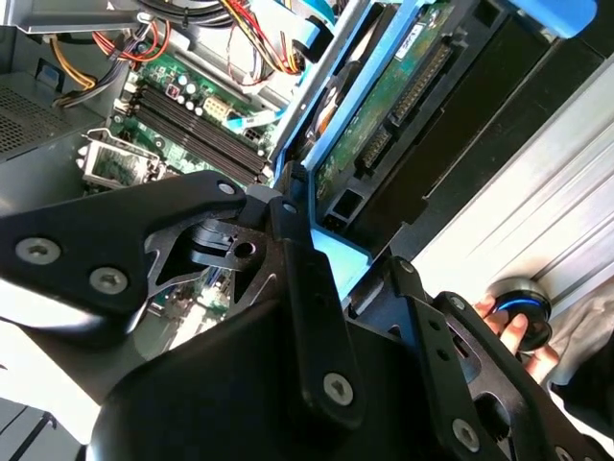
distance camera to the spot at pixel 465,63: 10.5 centimetres.
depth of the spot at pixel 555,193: 36.4 centimetres.
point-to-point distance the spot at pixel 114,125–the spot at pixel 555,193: 42.9 centimetres.
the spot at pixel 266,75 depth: 32.8 centimetres.
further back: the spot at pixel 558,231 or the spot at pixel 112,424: The spot at pixel 558,231.
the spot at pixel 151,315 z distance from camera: 41.6 centimetres.
